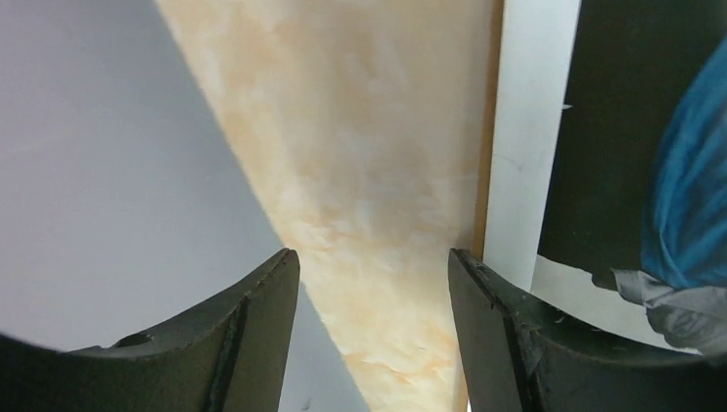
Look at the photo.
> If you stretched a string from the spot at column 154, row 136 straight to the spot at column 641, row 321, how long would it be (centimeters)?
roughly 21.8cm
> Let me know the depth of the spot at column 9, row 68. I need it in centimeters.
Looks like 17.6cm.
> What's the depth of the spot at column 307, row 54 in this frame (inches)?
Its depth is about 5.5in.
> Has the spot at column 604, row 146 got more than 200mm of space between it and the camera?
No.
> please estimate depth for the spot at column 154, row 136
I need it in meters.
It's 0.212m away.
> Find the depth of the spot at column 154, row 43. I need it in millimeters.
Roughly 183mm.
